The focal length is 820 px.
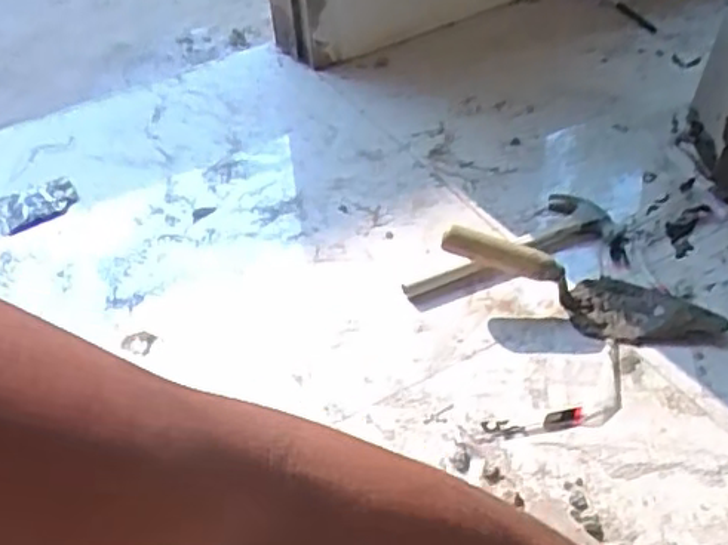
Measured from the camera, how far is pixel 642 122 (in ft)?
3.934

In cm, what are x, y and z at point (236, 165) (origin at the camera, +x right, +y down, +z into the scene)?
(-19.1, -16.1, 122.3)

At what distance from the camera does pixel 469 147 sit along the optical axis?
117.1 cm

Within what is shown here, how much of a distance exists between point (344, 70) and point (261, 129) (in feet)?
0.672

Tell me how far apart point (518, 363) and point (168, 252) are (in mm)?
471

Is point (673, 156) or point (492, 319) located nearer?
point (492, 319)

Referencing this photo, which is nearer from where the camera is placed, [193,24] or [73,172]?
[73,172]

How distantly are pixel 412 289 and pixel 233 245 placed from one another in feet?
0.826

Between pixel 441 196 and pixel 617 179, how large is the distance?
230mm

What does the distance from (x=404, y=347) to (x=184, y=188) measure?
0.433 metres

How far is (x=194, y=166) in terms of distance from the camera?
122.6cm

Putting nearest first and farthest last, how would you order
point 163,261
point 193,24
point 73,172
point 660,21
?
point 163,261 < point 73,172 < point 660,21 < point 193,24

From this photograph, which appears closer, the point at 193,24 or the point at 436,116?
the point at 436,116

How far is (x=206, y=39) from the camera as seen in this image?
1.669 meters

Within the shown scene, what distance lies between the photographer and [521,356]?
2.956 ft

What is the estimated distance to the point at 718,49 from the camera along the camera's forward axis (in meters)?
1.136

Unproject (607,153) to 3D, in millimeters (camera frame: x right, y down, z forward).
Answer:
(336, -165, 1145)

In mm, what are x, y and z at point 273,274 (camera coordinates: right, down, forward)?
(-113, 3, 1018)

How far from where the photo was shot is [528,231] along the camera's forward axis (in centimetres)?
104.0

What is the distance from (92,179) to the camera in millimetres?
1182

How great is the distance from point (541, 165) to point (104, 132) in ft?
2.193

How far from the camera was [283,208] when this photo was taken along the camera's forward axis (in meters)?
1.116

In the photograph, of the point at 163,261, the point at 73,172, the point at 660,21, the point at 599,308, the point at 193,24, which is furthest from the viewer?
the point at 193,24
